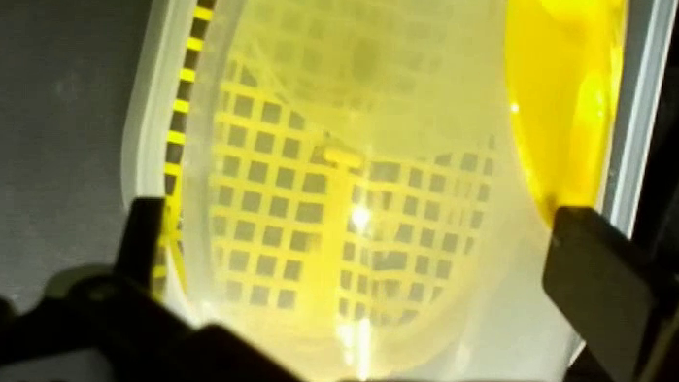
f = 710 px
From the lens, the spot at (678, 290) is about fourteen centimetres away.
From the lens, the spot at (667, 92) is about thirty-two centimetres away.
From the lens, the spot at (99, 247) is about twenty-five centimetres away.
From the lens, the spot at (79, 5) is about twenty-four centimetres away.
